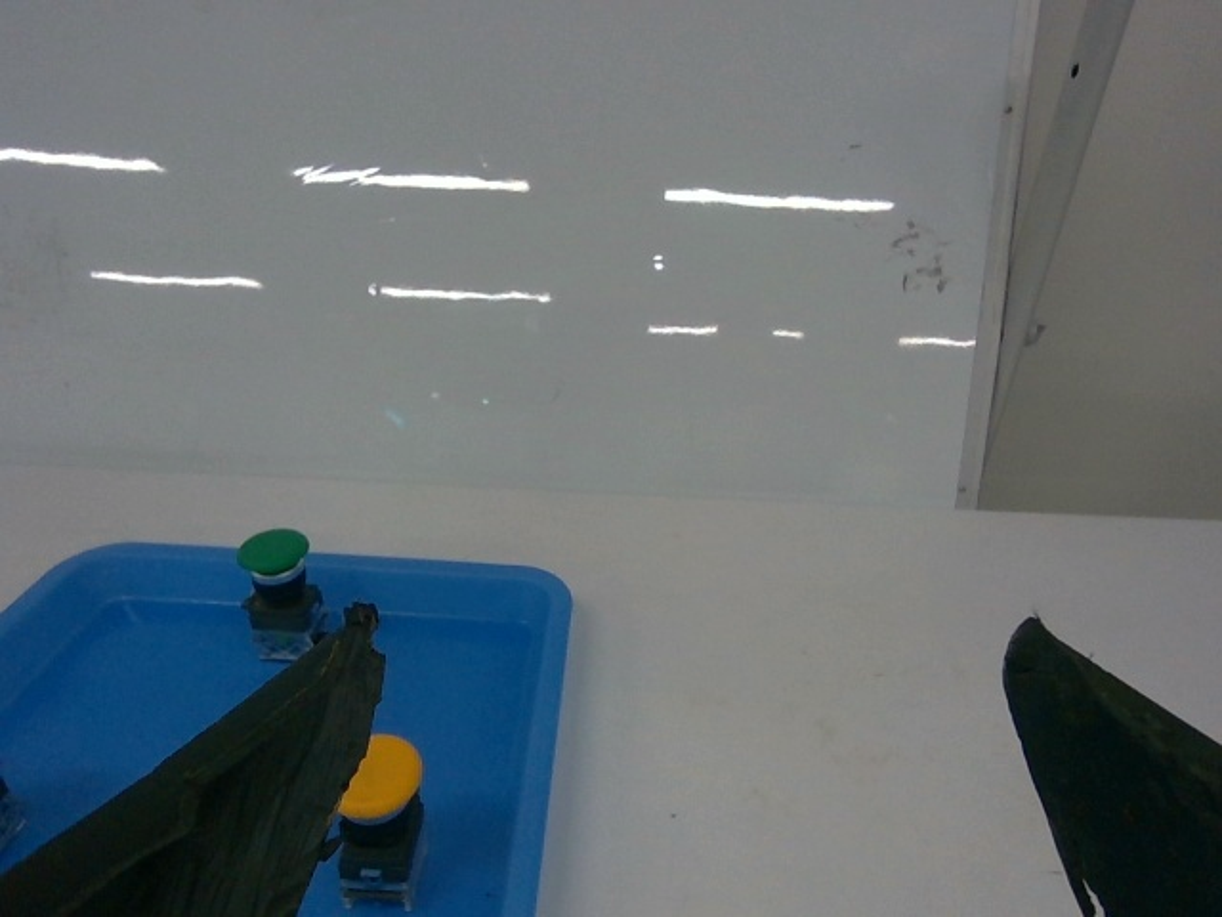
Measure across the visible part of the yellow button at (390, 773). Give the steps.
Physical size ≈ 3.5 cm
Edges: (366, 824), (406, 740)
Apparent size = √((406 − 366)² + (824 − 740)²) = 93 px
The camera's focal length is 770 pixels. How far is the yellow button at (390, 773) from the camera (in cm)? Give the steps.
Distance from the camera = focal length × physical size / apparent size = 770 × 3.5 / 93 = 29.0 cm
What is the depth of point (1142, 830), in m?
0.078
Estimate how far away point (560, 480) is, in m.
0.668
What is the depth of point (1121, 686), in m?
0.086
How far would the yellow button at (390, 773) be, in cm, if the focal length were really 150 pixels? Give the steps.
Distance from the camera = focal length × physical size / apparent size = 150 × 3.5 / 93 = 5.6 cm
